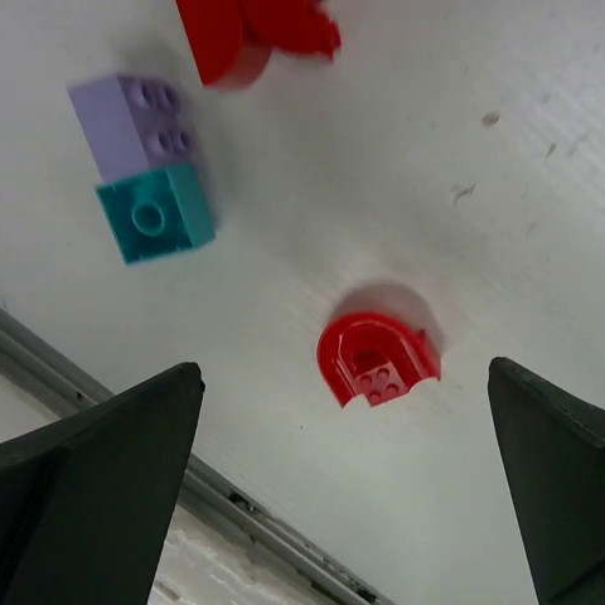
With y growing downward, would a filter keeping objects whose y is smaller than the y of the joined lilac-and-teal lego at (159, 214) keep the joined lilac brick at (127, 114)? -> Yes
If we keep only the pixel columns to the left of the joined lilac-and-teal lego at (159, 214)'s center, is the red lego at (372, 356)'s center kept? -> No
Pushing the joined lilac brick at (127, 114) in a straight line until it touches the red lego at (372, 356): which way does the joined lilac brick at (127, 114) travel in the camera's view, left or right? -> Right
